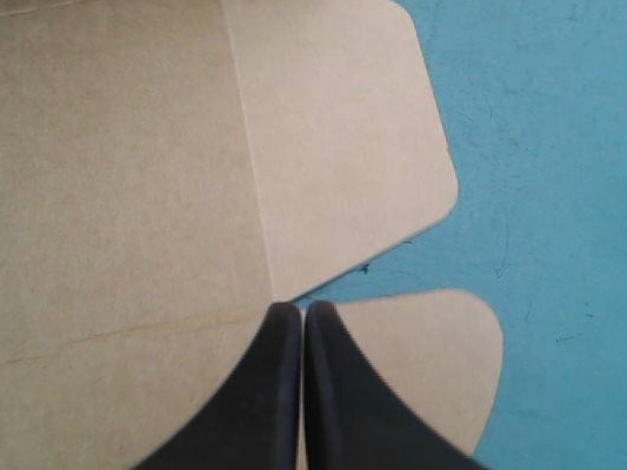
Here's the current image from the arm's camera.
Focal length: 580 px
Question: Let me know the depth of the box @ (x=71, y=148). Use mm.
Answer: around 283 mm

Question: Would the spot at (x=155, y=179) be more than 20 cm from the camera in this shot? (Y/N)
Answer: Y

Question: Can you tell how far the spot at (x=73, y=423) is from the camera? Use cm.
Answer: around 25.3 cm

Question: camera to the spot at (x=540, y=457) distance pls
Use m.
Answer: around 0.261 m

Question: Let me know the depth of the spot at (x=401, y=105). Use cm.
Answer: around 29.8 cm

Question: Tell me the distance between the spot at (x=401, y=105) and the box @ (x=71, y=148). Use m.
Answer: around 0.168 m

